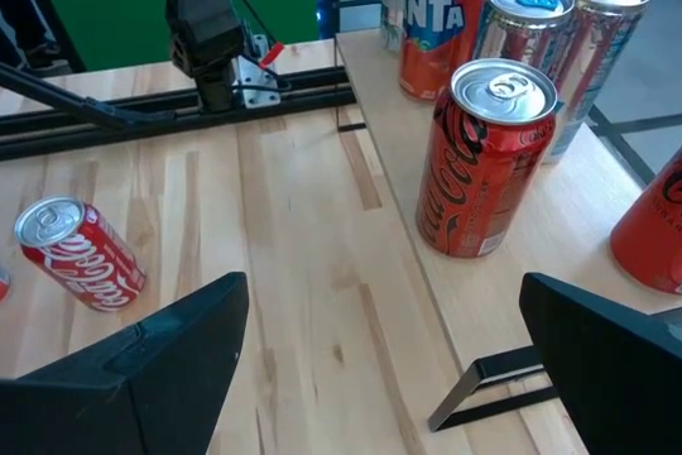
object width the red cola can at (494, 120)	5.9 cm
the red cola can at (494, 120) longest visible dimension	12.6 cm
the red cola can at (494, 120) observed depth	19.6 cm
